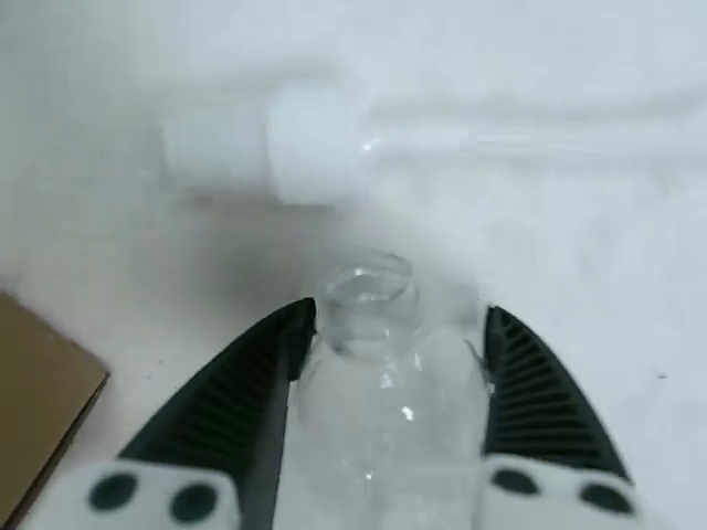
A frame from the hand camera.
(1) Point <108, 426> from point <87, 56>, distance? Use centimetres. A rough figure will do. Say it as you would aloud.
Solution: eleven centimetres
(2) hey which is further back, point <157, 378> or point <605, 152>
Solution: point <157, 378>
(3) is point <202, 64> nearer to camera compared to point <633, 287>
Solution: yes
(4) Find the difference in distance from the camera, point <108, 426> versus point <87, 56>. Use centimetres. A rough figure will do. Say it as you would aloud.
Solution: five centimetres
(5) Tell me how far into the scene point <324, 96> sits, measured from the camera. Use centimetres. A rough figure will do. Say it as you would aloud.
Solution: ten centimetres
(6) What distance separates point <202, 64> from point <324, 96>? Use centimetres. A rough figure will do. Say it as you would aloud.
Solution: three centimetres
